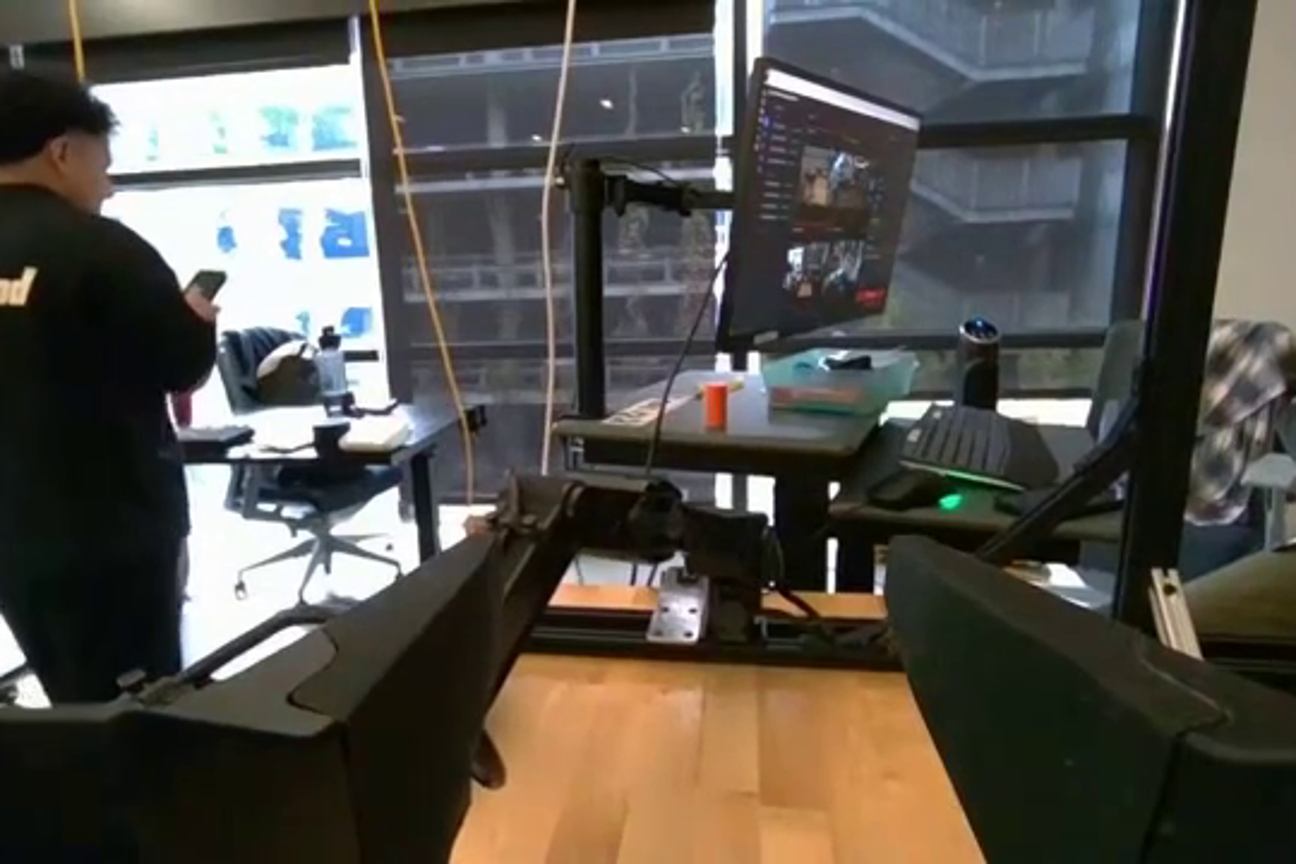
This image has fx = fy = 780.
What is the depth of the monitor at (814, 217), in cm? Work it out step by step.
Actual span ≈ 36.6 cm
Edges: (795, 334), (837, 86)
Span in pixels = sqrt((837 - 795)^2 + (334 - 86)^2) = 252 px
Depth = focal length * actual span / span in pixels = 780 * 36.6 / 252 = 113.3 cm
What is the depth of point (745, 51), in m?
3.261
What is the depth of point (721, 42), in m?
3.257
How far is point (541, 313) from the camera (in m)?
3.528
